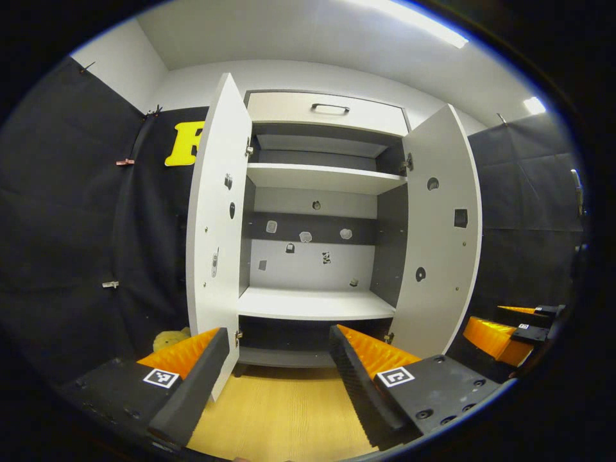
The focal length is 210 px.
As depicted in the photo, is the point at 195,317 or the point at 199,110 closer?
the point at 195,317

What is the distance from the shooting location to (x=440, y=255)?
1.266 feet

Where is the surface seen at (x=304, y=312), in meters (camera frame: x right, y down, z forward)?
(-0.005, 0.262, 0.549)

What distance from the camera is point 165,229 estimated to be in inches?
32.18

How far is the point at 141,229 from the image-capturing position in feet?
2.542

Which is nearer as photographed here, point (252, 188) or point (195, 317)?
point (195, 317)

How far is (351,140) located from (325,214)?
336 mm

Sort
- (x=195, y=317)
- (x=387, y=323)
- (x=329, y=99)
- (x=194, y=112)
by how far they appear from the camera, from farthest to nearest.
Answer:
(x=194, y=112) > (x=387, y=323) > (x=329, y=99) > (x=195, y=317)

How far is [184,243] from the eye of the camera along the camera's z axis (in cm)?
83.7

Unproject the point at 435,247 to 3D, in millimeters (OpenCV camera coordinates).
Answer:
(294, 40, 409)

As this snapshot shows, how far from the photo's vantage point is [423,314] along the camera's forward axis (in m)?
0.404

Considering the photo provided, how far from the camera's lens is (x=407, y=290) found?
51.0 cm

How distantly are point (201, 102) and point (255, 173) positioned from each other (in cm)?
82.7

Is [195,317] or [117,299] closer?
[195,317]

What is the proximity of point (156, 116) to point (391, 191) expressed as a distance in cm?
129.5

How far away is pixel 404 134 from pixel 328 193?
0.392 metres

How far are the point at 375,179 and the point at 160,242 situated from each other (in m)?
0.966

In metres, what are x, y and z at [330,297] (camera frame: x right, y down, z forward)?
(0.089, 0.276, 0.730)

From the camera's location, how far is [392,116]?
0.531 metres

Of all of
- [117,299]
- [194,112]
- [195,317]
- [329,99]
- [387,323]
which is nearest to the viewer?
[195,317]

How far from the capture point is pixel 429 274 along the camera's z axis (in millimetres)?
419

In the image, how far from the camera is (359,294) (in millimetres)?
776

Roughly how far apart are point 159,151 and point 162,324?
3.489 feet
